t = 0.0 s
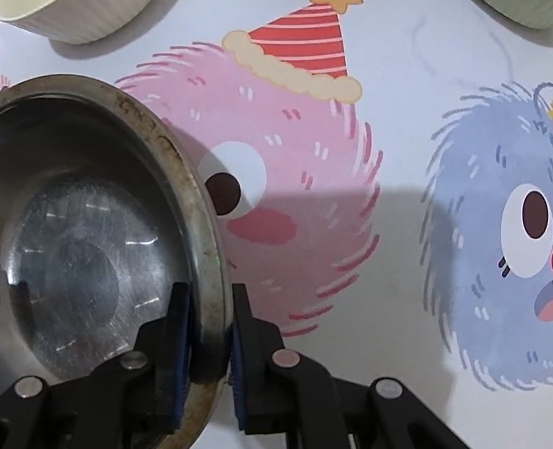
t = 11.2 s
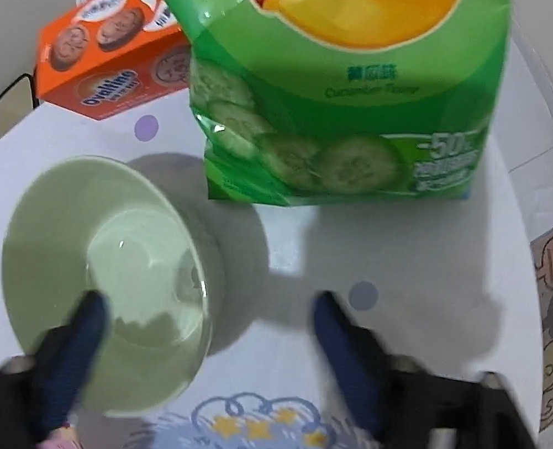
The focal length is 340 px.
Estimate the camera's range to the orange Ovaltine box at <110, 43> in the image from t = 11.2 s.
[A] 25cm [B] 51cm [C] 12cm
[C] 12cm

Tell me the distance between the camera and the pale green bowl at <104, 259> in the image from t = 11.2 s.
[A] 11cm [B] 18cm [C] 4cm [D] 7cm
[B] 18cm

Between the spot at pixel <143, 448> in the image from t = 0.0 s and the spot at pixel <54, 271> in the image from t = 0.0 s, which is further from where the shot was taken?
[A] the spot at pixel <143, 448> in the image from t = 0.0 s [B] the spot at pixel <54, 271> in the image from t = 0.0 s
[B] the spot at pixel <54, 271> in the image from t = 0.0 s

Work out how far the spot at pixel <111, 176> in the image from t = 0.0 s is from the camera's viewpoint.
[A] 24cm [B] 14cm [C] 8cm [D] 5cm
[B] 14cm

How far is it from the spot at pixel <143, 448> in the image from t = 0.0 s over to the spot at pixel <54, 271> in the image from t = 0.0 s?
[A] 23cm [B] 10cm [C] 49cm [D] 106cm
[B] 10cm

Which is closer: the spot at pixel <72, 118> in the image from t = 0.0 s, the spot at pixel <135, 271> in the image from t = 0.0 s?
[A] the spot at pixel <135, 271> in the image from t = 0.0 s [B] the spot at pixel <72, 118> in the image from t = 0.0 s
[B] the spot at pixel <72, 118> in the image from t = 0.0 s

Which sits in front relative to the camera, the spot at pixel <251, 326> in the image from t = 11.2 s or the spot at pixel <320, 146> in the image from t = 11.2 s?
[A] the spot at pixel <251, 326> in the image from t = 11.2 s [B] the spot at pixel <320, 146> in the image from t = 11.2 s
[B] the spot at pixel <320, 146> in the image from t = 11.2 s

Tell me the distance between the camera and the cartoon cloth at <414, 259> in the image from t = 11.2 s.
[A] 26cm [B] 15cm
[B] 15cm

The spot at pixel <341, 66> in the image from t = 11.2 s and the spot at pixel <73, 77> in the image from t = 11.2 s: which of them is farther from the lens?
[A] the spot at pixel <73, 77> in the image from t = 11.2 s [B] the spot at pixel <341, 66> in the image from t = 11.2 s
[A] the spot at pixel <73, 77> in the image from t = 11.2 s

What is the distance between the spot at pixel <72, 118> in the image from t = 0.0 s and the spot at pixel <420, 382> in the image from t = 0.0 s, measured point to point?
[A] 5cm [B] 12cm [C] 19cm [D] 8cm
[C] 19cm

